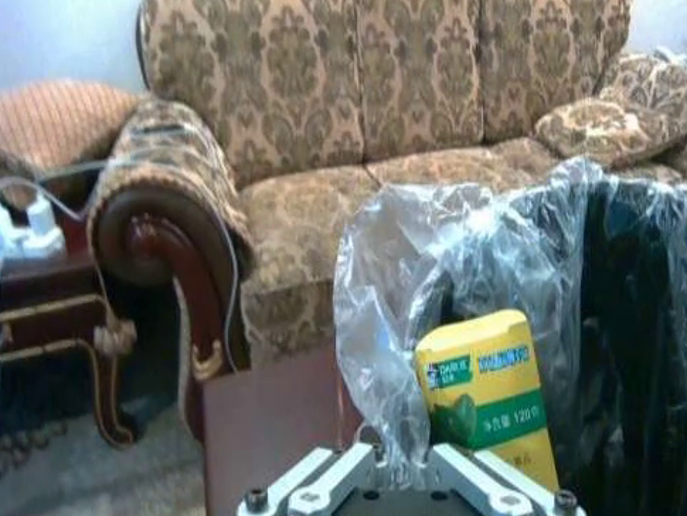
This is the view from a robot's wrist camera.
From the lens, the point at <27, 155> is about 4 feet away.
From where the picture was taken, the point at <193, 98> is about 5 feet away.
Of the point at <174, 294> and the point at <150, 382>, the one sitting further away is the point at <150, 382>.
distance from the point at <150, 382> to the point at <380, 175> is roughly 3 feet
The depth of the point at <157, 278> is 4 feet.
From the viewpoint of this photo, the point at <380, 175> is 6 feet away.
